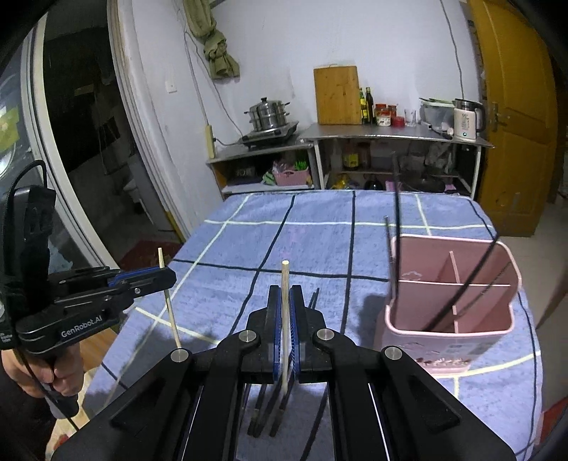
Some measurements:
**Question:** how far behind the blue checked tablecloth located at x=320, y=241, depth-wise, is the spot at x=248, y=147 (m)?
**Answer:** 0.89 m.

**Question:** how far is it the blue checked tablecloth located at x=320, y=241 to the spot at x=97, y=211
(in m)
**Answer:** 3.64 m.

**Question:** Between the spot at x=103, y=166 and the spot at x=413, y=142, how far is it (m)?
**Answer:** 3.74 m.

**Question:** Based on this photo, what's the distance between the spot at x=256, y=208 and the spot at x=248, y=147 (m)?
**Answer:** 0.89 m.

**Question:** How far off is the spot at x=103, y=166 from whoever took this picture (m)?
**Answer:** 2.28 m.

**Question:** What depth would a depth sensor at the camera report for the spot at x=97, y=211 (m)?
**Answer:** 2.50 m.

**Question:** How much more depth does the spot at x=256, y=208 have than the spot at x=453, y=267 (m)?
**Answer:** 0.42 m.

